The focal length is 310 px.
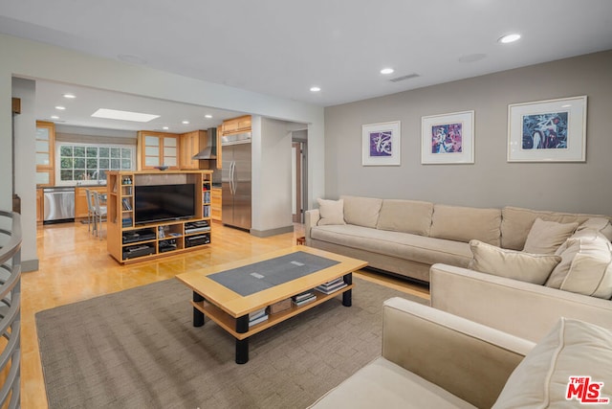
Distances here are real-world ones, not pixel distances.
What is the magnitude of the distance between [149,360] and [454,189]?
389cm

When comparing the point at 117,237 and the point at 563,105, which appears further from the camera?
the point at 117,237

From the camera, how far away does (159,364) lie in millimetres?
2082

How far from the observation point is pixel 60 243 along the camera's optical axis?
5.38 metres

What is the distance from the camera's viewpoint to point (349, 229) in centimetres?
443

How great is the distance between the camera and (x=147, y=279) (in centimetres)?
370

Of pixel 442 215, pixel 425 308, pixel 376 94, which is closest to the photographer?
pixel 425 308

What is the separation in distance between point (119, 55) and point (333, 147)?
11.4 feet

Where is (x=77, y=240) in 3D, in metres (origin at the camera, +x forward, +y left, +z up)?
(5.62, 4.10, -0.65)

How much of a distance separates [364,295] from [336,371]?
132cm

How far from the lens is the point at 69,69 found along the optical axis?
3.13 m

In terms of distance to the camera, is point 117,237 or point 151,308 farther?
point 117,237

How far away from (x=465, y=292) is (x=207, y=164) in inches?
308

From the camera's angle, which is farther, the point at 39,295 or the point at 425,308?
the point at 39,295

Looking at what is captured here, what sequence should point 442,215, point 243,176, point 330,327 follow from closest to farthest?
point 330,327
point 442,215
point 243,176

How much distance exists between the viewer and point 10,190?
9.56ft

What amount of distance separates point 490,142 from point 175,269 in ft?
14.1

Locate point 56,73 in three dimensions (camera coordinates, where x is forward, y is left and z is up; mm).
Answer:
(3059, 2440, 1283)

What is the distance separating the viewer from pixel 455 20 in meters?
2.48

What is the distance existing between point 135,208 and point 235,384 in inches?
130

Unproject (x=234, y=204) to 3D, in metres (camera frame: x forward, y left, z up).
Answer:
(6.71, 1.53, 0.00)

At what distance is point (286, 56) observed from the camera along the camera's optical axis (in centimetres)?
326

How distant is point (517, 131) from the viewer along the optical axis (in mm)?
3615
